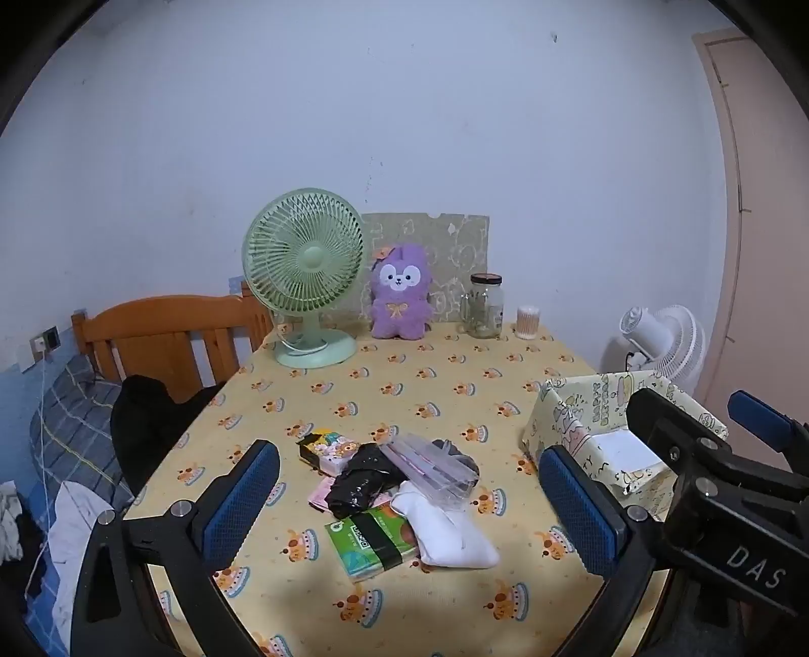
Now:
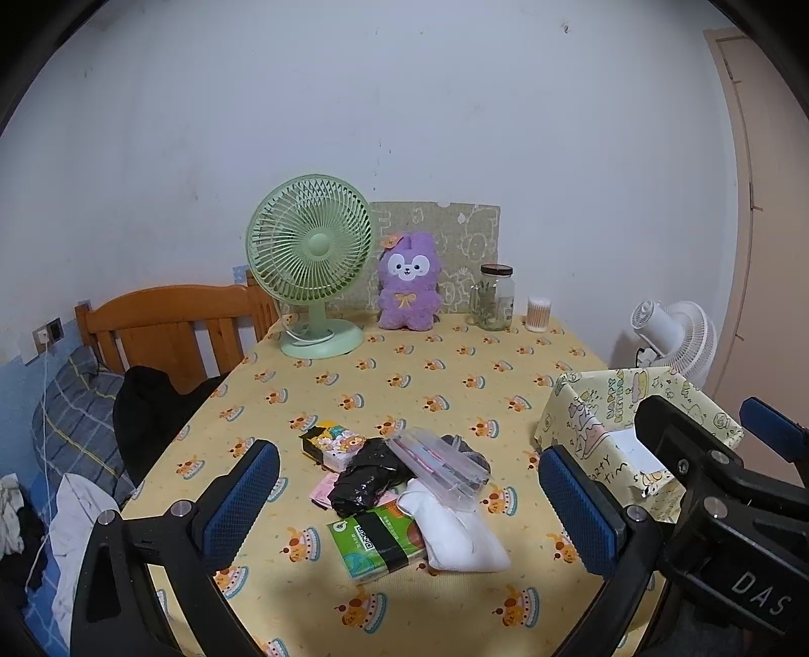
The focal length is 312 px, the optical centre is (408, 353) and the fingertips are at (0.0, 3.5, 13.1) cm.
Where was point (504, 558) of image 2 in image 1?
[494, 555]
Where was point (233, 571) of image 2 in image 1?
[235, 571]
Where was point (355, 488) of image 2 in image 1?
[350, 490]
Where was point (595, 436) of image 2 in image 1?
[578, 438]
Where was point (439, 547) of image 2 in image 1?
[430, 544]
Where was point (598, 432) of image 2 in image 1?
[580, 434]
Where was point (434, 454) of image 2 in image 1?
[425, 457]
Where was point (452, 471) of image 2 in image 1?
[442, 473]
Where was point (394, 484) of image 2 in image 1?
[388, 487]
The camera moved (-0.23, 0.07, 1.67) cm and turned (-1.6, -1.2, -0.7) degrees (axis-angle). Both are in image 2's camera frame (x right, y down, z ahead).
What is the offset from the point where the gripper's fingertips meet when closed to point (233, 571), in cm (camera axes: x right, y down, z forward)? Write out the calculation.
Same point in image 1: (235, 571)
Lens distortion: large, but it has little effect on this depth
Without the rotation = (235, 571) rotated by (1.6, 1.2, 0.7) degrees = (244, 554)
Parallax in y = 554 - 571 = -17 px
Pixels from centre = 554 - 353 = 201 px
Depth = (focal length · move down - pixels from centre · move ahead) / parallax = (312 · 0.07 - 201 · 1.67) / (-17) = (21.84 - 335.67) / (-17) = -313.83 / (-17) = 18.5 cm
Right of the camera ≈ -14.9 cm
Down from the camera ≈ 18.5 cm
Offset = (right, down, depth) - fingertips = (-14.9, 18.5, 18.5) - (0.0, 3.5, 13.1) = (-14.9, 15.0, 5.4) cm
Between the fingers? no
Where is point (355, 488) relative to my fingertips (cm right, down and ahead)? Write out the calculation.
Same point in image 1: (350, 490)
Lens distortion: small
Without the rotation = (350, 490) rotated by (1.6, 1.2, 0.7) degrees = (356, 479)
Parallax in y = 479 - 488 = -9 px, too small to triangulate
Depth ≈ 24.8 cm
Right of the camera ≈ -4.6 cm
Down from the camera ≈ 11.6 cm
Offset = (right, down, depth) - fingertips = (-4.6, 11.6, 24.8) - (0.0, 3.5, 13.1) = (-4.6, 8.1, 11.7) cm
Between the fingers? no
